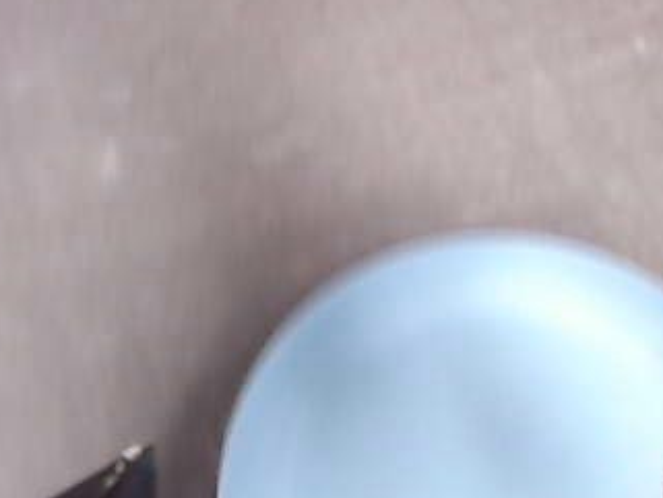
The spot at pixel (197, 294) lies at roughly 0.39 metres from the camera.
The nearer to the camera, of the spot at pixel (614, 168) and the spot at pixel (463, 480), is the spot at pixel (463, 480).
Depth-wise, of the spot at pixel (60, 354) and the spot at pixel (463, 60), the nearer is the spot at pixel (60, 354).
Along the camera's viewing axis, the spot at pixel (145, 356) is 0.38 metres out.
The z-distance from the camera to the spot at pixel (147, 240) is 0.41 metres.
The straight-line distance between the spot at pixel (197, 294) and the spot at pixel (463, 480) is 0.13 metres.
